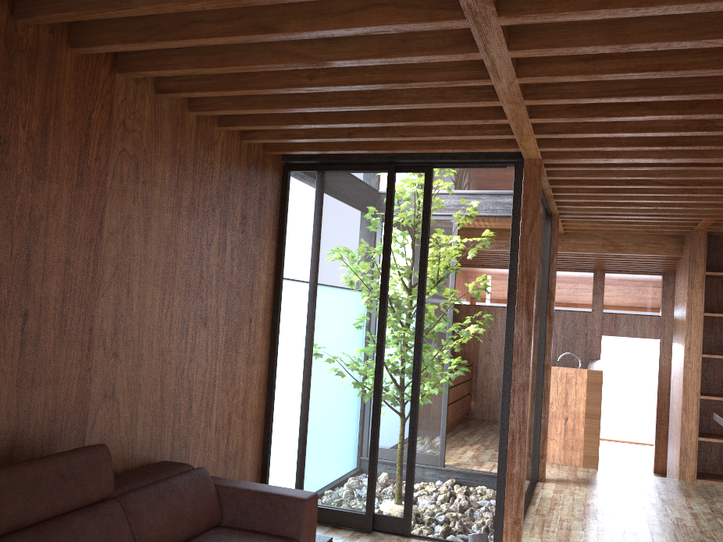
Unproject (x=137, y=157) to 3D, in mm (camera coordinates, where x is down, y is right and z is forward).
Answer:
(-510, -1012, 3140)

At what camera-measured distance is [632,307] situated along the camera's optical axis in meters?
8.90

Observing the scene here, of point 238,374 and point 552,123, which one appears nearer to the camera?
point 552,123

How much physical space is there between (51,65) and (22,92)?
0.62ft

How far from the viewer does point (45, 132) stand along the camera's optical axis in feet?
8.61

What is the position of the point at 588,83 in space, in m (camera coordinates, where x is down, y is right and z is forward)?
(-0.78, 0.95, 2.91)

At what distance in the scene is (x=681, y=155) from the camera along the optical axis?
378 centimetres

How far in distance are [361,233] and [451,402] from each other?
4241 mm

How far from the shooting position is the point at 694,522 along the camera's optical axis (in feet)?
16.0

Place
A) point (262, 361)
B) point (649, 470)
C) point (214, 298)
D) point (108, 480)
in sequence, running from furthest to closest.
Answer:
point (649, 470), point (262, 361), point (214, 298), point (108, 480)

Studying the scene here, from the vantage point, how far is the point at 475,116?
333 centimetres

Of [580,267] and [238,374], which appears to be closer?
[238,374]

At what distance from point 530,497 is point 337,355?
6.78 feet

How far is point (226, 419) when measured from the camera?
13.1 ft

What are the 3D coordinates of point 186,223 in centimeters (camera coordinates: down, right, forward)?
(-24, -89, 354)

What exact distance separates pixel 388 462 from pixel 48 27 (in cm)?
297

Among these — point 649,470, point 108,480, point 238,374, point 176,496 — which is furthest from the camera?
point 649,470

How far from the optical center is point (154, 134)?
325 centimetres

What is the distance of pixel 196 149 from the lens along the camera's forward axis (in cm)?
359

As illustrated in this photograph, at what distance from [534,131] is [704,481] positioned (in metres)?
4.36

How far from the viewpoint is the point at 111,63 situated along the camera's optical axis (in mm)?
2955

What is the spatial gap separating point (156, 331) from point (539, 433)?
3714 millimetres

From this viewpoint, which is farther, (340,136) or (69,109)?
(340,136)
